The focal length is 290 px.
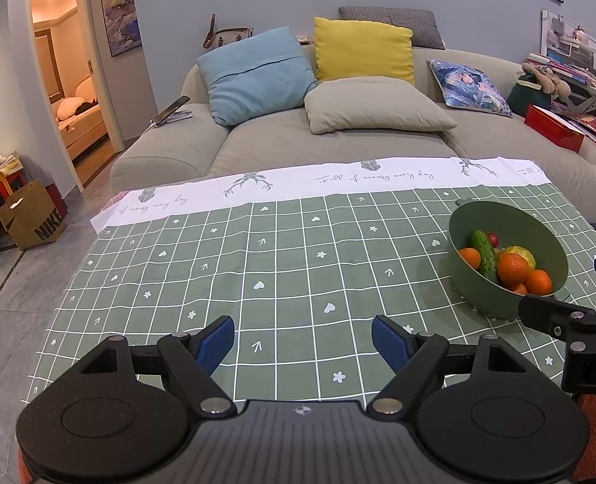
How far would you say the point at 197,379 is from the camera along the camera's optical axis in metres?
0.069

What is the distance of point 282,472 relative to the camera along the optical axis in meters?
0.040

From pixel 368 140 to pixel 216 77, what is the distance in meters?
0.712

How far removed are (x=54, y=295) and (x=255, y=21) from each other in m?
1.677

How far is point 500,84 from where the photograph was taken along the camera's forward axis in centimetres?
109.1

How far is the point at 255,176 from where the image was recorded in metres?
0.686

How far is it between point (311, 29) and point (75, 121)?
2.976 m

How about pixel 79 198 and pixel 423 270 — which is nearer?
pixel 423 270

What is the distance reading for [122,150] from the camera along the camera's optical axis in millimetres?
2535

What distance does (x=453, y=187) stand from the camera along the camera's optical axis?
22.68 inches

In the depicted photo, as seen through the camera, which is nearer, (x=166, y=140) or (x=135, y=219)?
(x=135, y=219)

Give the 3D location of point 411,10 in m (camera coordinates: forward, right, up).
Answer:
(1.056, 0.567, 1.191)

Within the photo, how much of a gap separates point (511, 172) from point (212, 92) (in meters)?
1.092

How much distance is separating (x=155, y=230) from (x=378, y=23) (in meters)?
1.246

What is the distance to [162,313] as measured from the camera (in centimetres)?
39.5

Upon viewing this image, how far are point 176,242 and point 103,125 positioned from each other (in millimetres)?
3720

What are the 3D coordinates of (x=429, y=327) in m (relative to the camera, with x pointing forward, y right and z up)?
(0.336, 0.168, -0.108)

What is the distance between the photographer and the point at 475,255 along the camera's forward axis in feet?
1.106

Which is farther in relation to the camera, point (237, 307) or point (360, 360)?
point (237, 307)

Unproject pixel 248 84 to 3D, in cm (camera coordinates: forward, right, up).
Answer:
(102.1, -19.5, 62.3)

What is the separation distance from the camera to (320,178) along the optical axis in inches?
25.41

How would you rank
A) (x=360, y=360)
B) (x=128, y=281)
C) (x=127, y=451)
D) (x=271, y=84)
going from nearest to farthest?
(x=127, y=451) < (x=360, y=360) < (x=128, y=281) < (x=271, y=84)

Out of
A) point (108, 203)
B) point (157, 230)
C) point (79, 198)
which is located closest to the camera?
point (157, 230)
